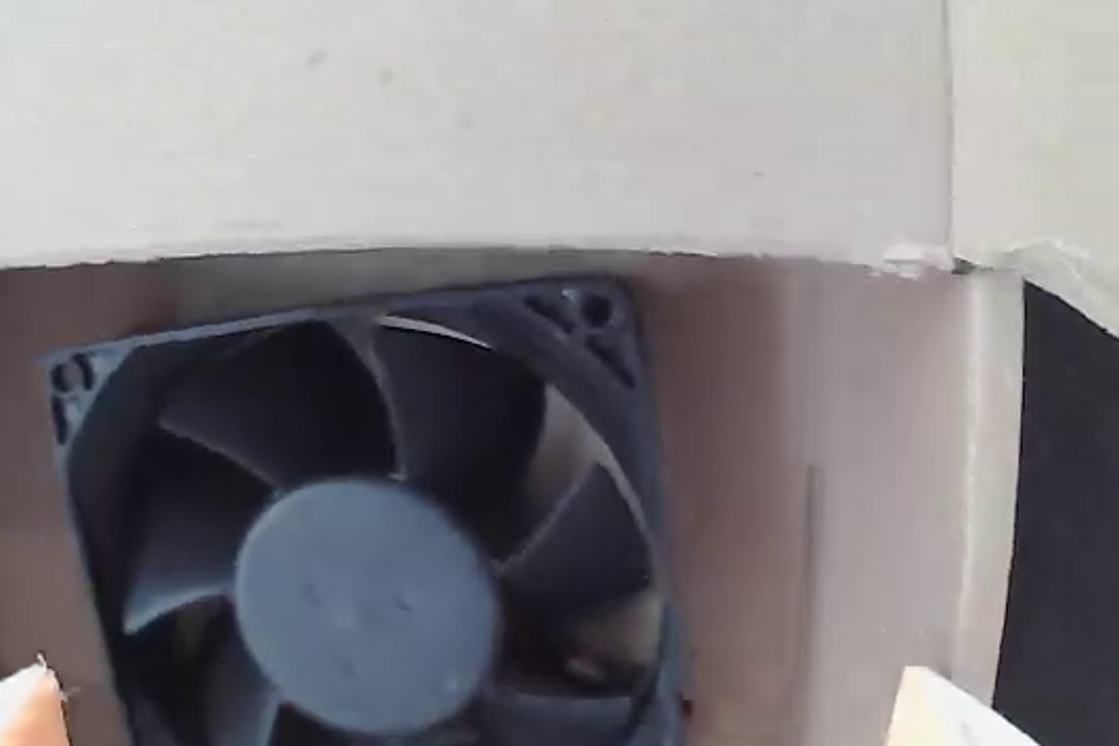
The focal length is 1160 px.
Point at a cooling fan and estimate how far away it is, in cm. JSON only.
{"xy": [348, 598], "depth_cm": 17.5}
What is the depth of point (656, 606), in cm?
18.8
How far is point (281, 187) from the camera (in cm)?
9.9
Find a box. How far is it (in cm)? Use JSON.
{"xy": [822, 185], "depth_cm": 9.2}
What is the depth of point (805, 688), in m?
0.189
